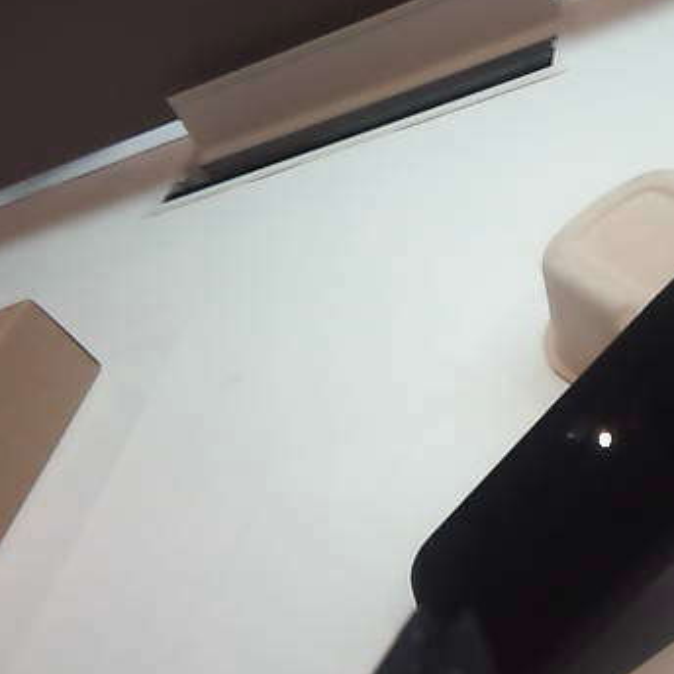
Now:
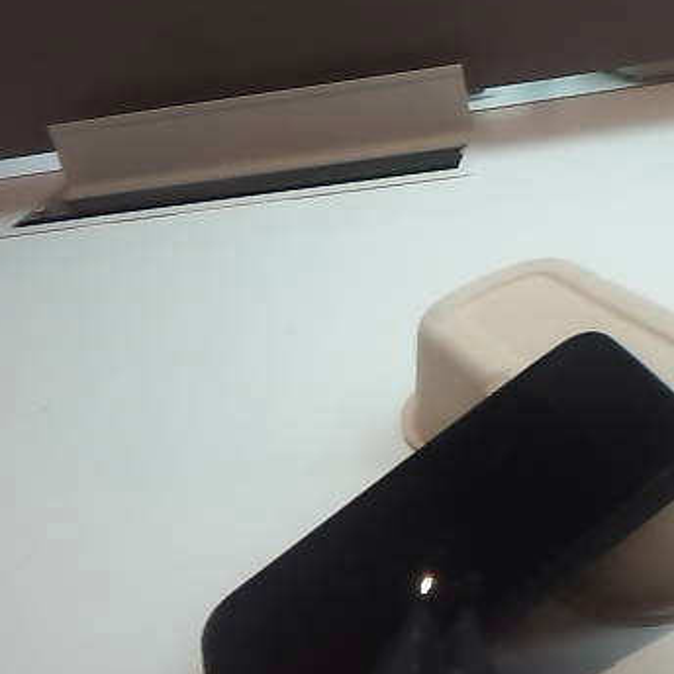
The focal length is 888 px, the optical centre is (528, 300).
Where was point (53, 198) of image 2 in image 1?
[189, 166]
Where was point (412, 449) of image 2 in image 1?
[564, 384]
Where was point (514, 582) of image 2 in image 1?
[670, 521]
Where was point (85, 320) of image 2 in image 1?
[245, 287]
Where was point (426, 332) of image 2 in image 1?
[549, 270]
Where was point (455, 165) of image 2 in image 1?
[549, 62]
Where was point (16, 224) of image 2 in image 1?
[164, 198]
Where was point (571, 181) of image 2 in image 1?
[669, 58]
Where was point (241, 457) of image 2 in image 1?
[408, 404]
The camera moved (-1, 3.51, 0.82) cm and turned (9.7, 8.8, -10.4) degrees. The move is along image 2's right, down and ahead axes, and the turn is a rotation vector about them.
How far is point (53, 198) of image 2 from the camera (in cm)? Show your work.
Same point in image 1: (189, 166)
Lens distortion: small
Without the rotation = (189, 166) rotated by (-9.7, -8.8, 10.4) degrees = (48, 238)
Disparity in y = 238 - 198 = 40 px
Pixels from centre = 238 - 300 = -62 px
Depth = (focal length × move down - pixels from centre × move ahead) / disparity = (888 × 3.51 - (-62) × 0.82) / 40 = (3116.88 - (-50.84)) / 40 = 3167.72 / 40 = 79.2 cm
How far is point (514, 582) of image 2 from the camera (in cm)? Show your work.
Same point in image 1: (670, 521)
Lens distortion: small
Without the rotation = (670, 521) rotated by (-9.7, -8.8, 10.4) degrees = (479, 697)
Disparity in y = 697 - 582 = 115 px
Pixels from centre = 697 - 300 = 397 px
Depth = (focal length × move down - pixels from centre × move ahead) / disparity = (888 × 3.51 - 397 × 0.82) / 115 = (3116.88 - 325.54) / 115 = 2791.34 / 115 = 24.3 cm
